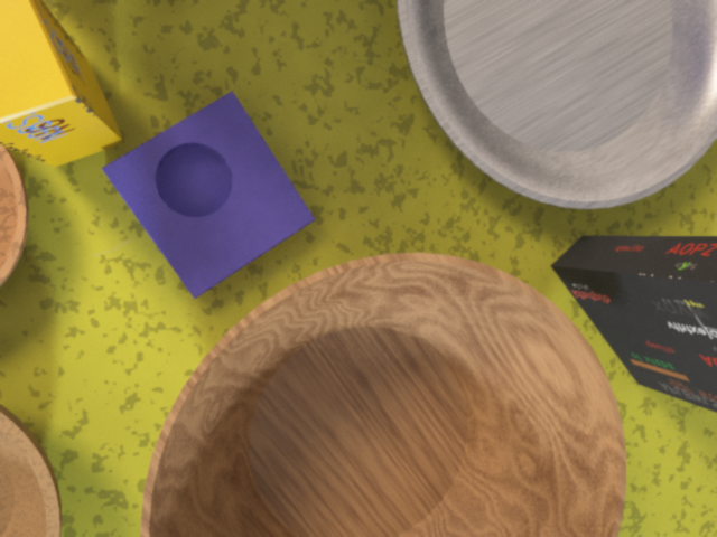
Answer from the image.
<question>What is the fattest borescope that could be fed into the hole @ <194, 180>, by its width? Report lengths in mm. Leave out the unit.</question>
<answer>29</answer>
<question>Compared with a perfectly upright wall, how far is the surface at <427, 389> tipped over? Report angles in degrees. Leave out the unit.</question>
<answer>90</answer>
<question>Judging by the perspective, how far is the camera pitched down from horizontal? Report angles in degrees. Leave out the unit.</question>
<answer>76</answer>
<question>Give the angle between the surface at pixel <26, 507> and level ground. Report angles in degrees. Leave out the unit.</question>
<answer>40</answer>
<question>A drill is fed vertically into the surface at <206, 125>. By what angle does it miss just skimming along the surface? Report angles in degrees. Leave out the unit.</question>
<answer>90</answer>
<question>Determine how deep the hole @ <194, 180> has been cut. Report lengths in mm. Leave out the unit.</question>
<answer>9</answer>
